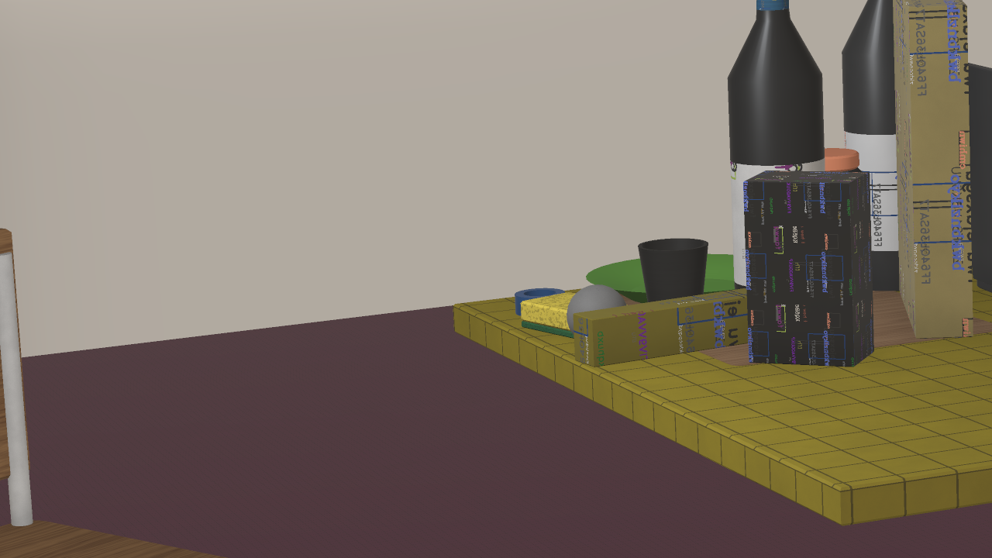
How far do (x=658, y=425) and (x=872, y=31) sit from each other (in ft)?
1.886

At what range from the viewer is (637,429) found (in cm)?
623.8

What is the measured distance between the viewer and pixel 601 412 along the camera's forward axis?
21.011 feet

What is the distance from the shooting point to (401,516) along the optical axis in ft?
18.543

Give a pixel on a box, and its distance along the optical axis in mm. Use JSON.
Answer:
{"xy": [933, 166], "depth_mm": 2701}

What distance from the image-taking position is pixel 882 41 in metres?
2.918

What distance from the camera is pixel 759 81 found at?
9.050 ft

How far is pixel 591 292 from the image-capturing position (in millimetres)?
2748

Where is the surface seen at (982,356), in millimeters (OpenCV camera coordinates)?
(428, 69, 2648)

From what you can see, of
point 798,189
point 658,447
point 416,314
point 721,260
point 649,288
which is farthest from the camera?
point 416,314

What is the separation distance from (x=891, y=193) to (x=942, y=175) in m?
0.235

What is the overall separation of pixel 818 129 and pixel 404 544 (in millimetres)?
2788

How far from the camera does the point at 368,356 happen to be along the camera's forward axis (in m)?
7.075

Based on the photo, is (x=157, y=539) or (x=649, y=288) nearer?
(x=649, y=288)

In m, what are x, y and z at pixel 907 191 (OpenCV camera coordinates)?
(0.380, -0.080, 2.773)

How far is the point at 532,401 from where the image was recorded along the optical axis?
6542 millimetres

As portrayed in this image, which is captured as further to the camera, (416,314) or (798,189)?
(416,314)

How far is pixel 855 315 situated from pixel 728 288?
0.368 metres
